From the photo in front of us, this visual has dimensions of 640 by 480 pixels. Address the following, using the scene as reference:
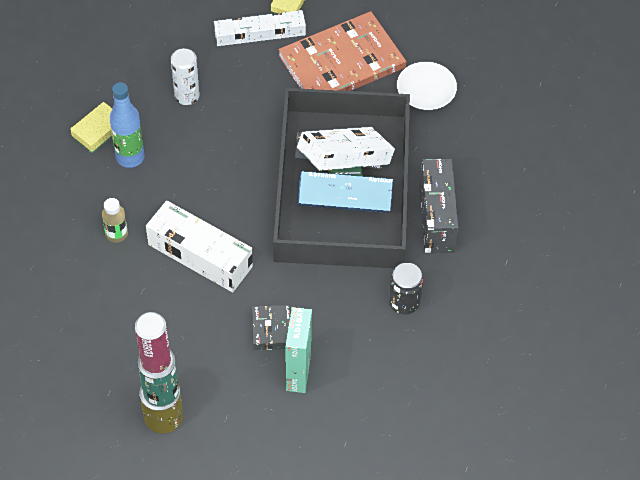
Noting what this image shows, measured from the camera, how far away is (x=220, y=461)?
9.741 feet

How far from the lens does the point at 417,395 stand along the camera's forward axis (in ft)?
9.995

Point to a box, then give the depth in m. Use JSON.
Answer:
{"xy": [345, 192], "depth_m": 3.160}

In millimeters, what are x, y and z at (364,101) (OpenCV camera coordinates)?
(93, -290, 3347)

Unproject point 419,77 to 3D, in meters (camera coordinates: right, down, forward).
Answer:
(0.214, -0.350, 3.436)

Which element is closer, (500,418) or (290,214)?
(500,418)

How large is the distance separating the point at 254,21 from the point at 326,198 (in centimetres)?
52.9

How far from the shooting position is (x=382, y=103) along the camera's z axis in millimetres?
3350

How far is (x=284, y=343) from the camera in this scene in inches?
121.03

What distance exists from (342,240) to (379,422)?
0.407m

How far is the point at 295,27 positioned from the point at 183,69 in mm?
314

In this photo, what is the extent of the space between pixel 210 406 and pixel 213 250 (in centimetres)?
31.1

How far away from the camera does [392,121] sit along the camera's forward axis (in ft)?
11.090

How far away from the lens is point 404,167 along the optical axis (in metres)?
3.232

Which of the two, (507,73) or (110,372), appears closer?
(110,372)

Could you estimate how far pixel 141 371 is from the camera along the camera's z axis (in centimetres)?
280.9

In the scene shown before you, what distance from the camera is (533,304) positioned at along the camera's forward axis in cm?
315.5

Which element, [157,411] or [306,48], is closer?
[157,411]
